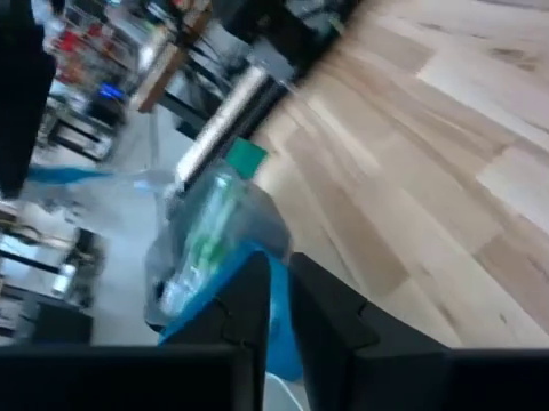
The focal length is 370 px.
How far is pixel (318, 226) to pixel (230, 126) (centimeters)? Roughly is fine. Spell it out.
thirty-three centimetres
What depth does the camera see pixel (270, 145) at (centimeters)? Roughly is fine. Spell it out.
fifty-seven centimetres
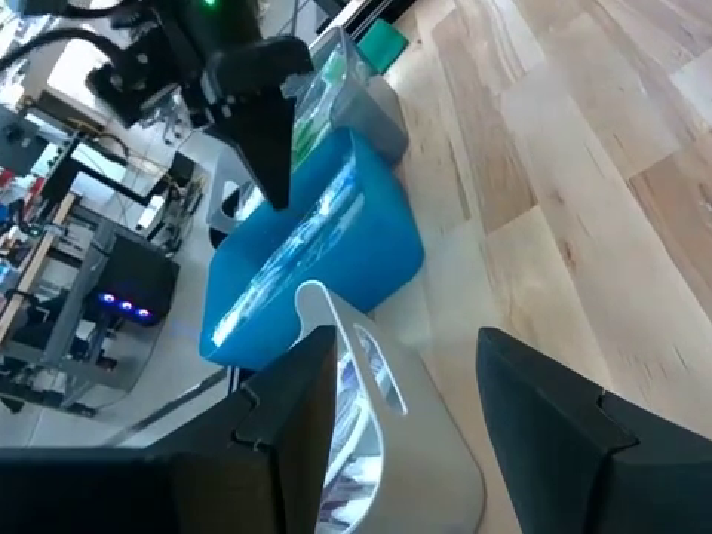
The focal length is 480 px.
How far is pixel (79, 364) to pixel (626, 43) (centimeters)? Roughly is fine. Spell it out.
three hundred fifty-two centimetres
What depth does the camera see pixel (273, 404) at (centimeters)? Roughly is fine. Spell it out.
seven centimetres
